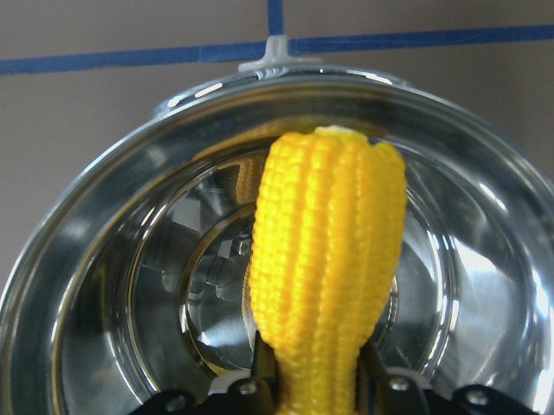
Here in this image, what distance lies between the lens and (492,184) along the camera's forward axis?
17.0cm

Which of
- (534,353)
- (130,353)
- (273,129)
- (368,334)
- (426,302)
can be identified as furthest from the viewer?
(426,302)

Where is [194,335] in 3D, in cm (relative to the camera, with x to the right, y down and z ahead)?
(-5.3, 7.9, 24.5)

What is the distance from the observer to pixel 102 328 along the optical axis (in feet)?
0.647

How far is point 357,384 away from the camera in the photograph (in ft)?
0.445

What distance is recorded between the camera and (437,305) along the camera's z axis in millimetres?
240

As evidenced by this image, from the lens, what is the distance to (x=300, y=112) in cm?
15.7

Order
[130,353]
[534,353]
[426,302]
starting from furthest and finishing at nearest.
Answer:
[426,302]
[130,353]
[534,353]

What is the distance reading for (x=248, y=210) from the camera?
21.4cm

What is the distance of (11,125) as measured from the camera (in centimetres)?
25.2

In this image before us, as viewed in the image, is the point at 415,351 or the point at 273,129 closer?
the point at 273,129

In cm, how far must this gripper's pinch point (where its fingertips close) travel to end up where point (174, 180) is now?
9.4

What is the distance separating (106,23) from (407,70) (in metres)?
0.197

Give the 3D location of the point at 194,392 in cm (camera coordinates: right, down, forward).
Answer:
(-5.1, 11.1, 23.8)

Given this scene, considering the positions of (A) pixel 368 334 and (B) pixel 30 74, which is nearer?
(A) pixel 368 334

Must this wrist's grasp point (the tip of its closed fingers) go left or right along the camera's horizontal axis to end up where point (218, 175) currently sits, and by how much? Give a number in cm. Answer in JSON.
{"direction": "left", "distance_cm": 4.1}

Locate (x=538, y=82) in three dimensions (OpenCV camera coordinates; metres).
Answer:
(0.182, -0.088, 0.281)

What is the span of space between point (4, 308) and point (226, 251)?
0.371ft

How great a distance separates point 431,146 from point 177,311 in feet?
0.549

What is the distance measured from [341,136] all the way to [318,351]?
0.075 m

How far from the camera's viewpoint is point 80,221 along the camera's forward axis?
0.150m

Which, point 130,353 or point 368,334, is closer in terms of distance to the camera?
point 368,334

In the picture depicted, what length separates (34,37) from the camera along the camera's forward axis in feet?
0.804

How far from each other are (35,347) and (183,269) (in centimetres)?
8.8

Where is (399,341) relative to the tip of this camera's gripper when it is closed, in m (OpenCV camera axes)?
(0.062, 0.025, 0.087)

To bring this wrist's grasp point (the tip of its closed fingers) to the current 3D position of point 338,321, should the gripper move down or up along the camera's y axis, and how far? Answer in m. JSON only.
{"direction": "up", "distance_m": 0.020}

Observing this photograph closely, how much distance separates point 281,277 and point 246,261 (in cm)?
10.0
